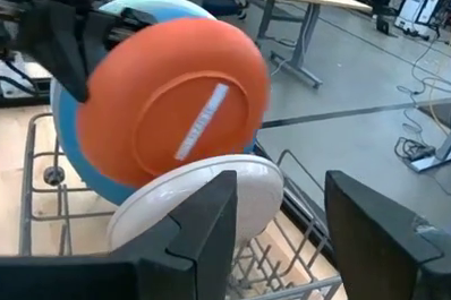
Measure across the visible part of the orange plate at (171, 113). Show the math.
Actual size ≈ 17.5 cm
Edge pixels: (77, 131), (264, 63)
Size in the image = √((264 - 77)² + (131 - 63)²) = 199 px
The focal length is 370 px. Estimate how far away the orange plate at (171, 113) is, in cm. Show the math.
Distance = focal length · actual size / size in the image = 370 · 17.5 / 199 = 32.5 cm
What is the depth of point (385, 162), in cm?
245.5
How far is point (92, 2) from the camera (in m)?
0.332
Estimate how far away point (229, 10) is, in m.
3.394
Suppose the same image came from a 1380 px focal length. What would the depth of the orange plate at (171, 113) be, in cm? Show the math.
Distance = focal length · actual size / size in the image = 1380 · 17.5 / 199 = 121.4 cm
